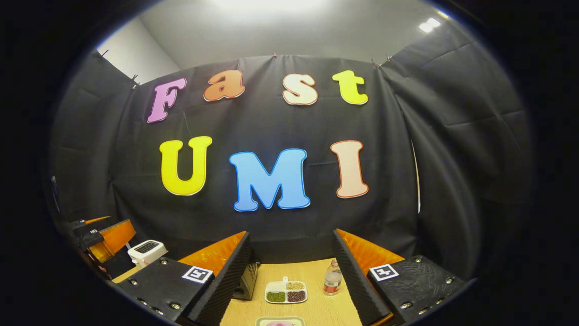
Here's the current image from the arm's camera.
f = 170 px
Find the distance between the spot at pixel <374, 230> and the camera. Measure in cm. About 63.9 cm.
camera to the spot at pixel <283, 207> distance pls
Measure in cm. About 63.3 cm.
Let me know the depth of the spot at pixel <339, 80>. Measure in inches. About 27.4 in.
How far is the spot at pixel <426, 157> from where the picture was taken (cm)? About 52.0 cm.
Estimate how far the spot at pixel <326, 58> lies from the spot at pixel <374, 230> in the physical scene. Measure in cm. About 107.5 cm.
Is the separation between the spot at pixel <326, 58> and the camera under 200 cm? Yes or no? Yes.
